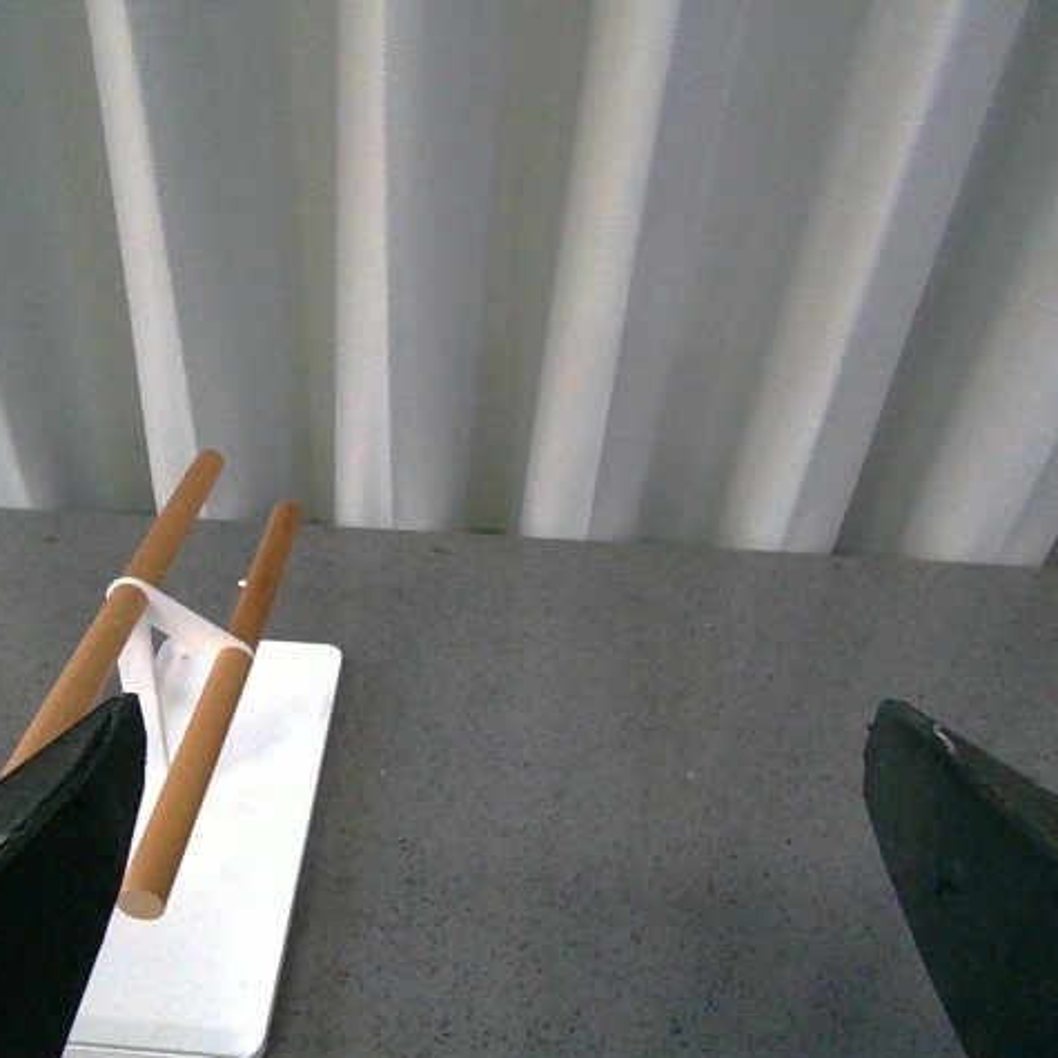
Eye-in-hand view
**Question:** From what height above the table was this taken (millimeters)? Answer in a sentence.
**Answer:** The lens's height over the table is 347 mm.

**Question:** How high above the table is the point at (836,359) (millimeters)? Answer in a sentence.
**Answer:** The point at (836,359) is 161 mm above the table.

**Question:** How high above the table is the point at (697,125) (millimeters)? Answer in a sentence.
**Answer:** The point at (697,125) is 296 mm above the table.

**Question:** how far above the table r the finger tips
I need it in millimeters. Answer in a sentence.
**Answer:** To bring its tips level with the table, the hand must descend 276 mm.

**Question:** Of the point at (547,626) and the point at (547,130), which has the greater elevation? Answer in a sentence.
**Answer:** The one that's higher is the point at (547,130).

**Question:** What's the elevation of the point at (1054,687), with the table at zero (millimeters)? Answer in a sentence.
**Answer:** Relative to the table, the height of the point at (1054,687) is 0 mm.

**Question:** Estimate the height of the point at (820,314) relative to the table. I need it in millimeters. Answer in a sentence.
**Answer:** The point at (820,314) is 186 mm above the table.

